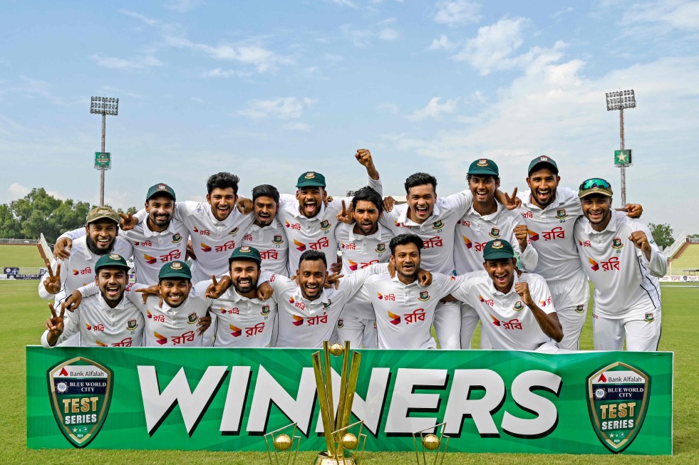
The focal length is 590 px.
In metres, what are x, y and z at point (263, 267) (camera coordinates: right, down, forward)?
(-0.97, 0.40, 6.79)

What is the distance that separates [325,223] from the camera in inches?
260

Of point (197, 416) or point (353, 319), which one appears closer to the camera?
point (197, 416)

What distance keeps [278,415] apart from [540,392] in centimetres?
215

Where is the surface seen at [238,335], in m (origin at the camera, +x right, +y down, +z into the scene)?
(-1.09, 1.01, 5.83)

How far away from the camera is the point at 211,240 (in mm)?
6883

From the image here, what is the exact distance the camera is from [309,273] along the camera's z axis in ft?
18.4

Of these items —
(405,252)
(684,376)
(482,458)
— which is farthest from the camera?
(684,376)

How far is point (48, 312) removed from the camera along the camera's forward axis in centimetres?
1754

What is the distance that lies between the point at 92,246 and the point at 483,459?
462cm

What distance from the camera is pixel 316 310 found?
227 inches

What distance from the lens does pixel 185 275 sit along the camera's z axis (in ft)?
18.2

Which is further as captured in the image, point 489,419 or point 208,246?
point 208,246

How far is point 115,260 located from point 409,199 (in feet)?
9.69

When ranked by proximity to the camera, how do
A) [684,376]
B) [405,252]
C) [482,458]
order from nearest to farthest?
1. [482,458]
2. [405,252]
3. [684,376]

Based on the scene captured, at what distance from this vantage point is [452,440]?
4855 millimetres

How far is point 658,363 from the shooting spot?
4.79 metres

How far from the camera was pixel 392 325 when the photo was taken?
584cm

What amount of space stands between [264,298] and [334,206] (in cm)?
154

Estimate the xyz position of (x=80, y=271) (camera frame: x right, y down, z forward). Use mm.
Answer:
(-3028, 442, 6736)

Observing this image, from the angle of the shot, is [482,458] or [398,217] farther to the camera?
[398,217]

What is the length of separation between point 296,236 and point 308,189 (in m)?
0.61

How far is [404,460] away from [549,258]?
2985mm
